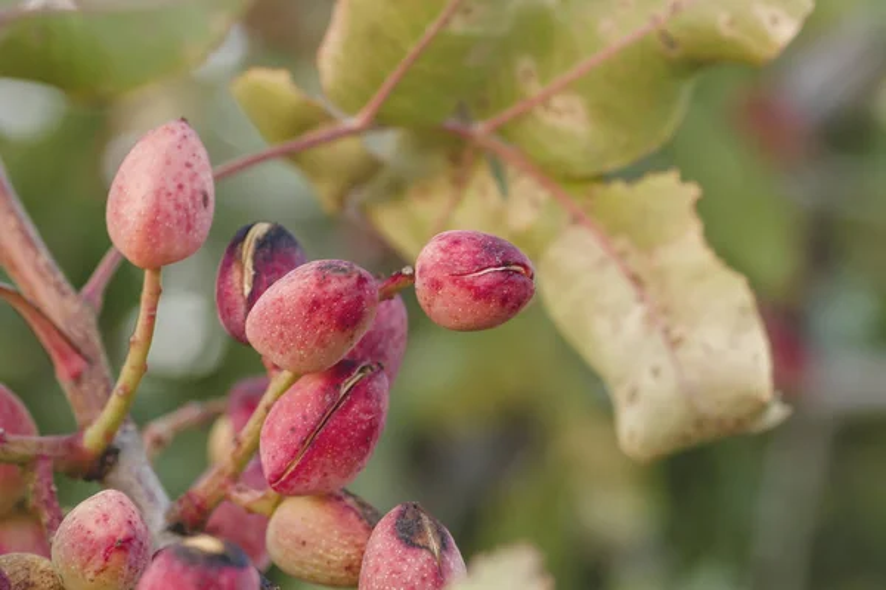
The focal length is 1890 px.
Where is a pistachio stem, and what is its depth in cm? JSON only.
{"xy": [127, 370], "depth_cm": 25.6}
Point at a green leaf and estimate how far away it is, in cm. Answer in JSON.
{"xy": [659, 320], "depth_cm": 32.5}
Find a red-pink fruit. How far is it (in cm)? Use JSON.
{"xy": [161, 198], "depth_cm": 26.0}
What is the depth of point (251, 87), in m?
0.33
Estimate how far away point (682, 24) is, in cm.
32.0
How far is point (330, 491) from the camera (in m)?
0.26
